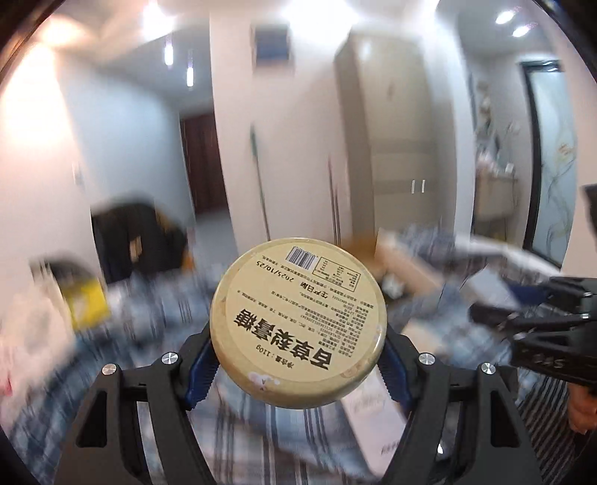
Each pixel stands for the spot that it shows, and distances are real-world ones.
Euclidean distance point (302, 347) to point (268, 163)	1.67 m
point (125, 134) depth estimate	1.81 m
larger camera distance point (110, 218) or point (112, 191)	point (112, 191)
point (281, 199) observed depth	1.69 m
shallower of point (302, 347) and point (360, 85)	point (302, 347)
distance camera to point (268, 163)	1.58 m
